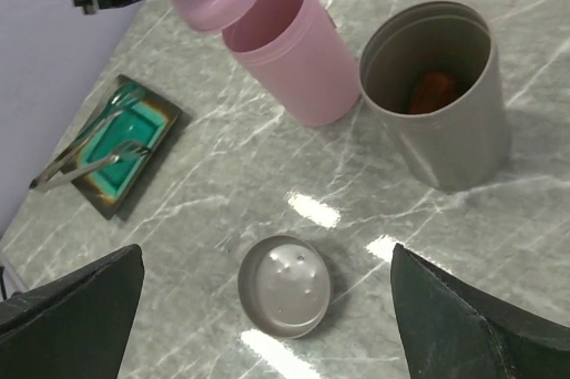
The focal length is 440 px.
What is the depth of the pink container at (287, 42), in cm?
46.3
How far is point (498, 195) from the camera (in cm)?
42.0
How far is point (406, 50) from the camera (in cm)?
39.0
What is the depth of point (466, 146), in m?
0.361
